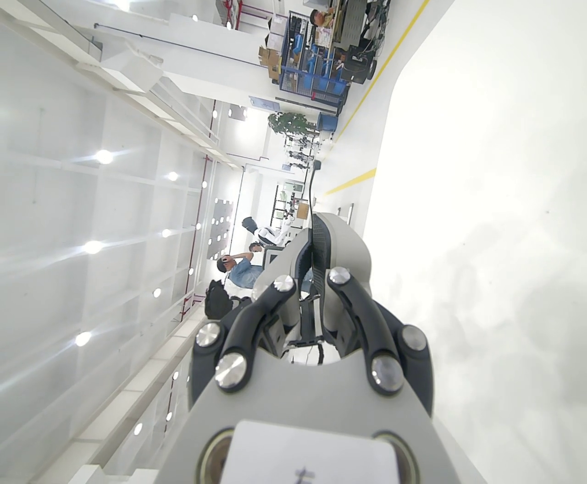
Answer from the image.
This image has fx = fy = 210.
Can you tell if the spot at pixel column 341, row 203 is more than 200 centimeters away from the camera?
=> Yes.
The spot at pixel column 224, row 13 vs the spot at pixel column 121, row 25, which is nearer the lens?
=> Pretty sure it's the spot at pixel column 121, row 25.
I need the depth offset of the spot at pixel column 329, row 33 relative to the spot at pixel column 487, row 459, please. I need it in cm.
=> Looks like 286 centimeters.
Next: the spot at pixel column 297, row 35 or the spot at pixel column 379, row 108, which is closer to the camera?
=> Closer: the spot at pixel column 379, row 108
